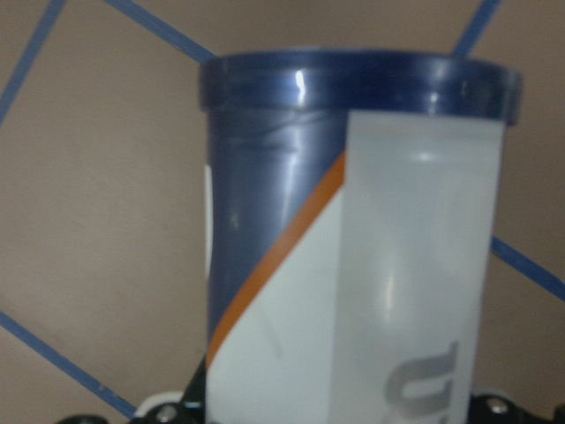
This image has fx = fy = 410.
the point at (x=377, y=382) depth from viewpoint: 10.3 cm
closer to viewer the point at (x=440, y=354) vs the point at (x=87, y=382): the point at (x=440, y=354)
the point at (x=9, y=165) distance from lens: 29.0 cm
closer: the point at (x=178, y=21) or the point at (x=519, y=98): the point at (x=519, y=98)
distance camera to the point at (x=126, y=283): 28.8 cm
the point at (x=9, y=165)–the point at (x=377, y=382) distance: 29.8 cm
